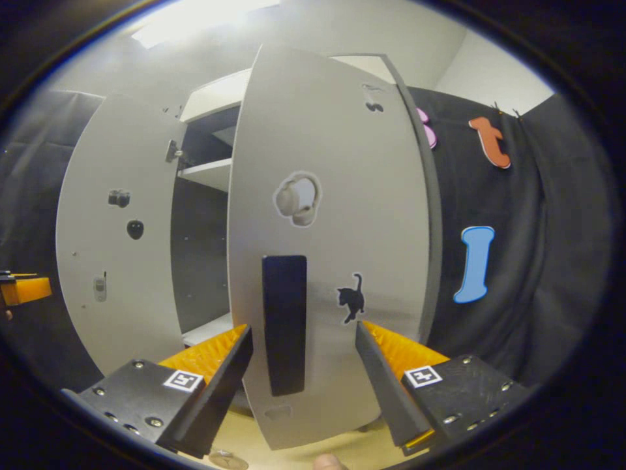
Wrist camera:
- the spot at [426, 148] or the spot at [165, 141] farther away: spot at [165, 141]
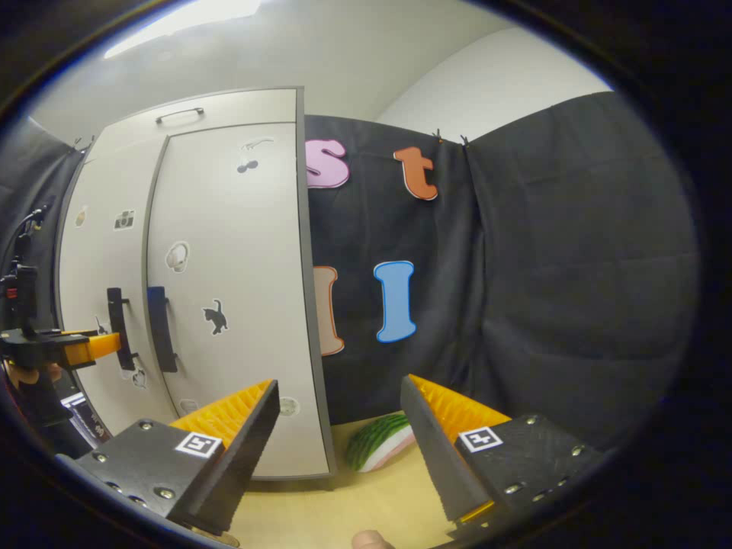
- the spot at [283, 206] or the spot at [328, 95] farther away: spot at [328, 95]
